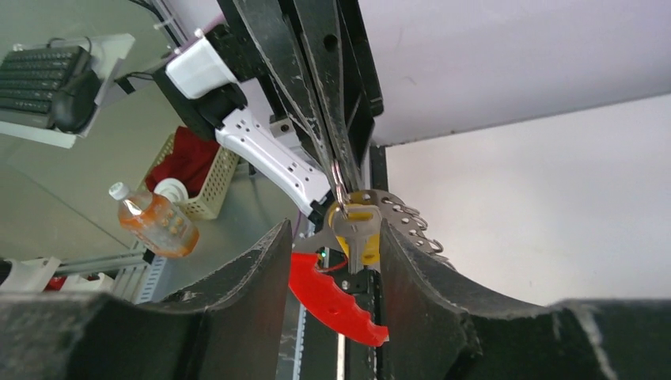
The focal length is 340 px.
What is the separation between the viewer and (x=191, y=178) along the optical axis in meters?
0.850

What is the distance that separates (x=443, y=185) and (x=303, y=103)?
54.8cm

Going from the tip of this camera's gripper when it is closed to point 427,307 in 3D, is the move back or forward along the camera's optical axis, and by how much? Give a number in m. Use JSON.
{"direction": "back", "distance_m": 0.080}

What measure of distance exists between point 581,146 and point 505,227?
9.16 inches

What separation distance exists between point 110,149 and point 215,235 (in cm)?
72.3

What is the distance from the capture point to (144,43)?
686mm

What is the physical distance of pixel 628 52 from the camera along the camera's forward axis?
2.158ft

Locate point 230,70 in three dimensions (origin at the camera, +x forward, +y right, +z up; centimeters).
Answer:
(33.7, -10.7, 11.8)

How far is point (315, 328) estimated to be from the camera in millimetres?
552

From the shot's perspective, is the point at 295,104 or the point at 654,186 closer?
the point at 295,104

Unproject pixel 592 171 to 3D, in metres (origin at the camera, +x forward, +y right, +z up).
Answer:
(0.596, 0.448, 0.033)

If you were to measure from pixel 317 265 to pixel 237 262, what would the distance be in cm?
10.2

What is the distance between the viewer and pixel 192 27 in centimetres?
65.1

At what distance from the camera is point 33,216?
1.510m

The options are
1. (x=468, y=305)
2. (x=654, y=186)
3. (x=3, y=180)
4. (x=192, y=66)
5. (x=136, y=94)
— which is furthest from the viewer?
(x=3, y=180)

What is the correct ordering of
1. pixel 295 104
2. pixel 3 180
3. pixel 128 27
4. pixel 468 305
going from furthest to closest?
pixel 3 180
pixel 128 27
pixel 295 104
pixel 468 305

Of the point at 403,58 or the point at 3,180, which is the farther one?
the point at 3,180

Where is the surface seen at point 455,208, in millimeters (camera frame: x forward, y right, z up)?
(628, 216, -34)

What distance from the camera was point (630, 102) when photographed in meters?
0.667

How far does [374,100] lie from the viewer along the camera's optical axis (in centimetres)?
21.5

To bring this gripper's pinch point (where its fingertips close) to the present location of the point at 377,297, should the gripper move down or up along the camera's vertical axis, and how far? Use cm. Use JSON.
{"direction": "down", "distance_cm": 15.9}

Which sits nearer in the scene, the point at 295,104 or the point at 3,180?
the point at 295,104

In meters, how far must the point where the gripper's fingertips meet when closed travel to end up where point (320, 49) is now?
0.089

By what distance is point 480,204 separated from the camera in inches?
24.37

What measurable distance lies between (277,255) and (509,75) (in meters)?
0.751

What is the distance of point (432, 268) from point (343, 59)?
130 millimetres

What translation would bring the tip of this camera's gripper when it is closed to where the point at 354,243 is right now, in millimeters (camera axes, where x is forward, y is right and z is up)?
(14, 9, -9)
